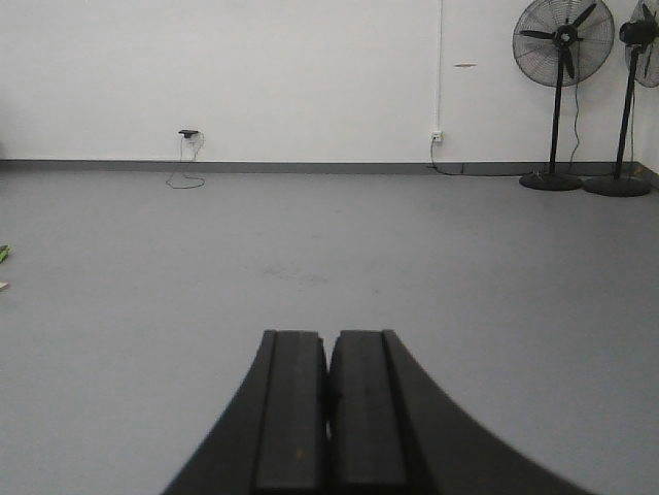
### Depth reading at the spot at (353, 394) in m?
about 0.11 metres

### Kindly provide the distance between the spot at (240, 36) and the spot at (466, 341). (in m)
about 3.01 metres

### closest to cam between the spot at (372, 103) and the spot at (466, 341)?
the spot at (466, 341)

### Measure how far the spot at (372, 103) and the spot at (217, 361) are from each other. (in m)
about 2.60 metres

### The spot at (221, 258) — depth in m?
about 2.56 metres

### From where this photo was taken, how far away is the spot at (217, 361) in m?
about 1.72 metres

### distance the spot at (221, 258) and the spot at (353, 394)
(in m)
about 2.52 metres

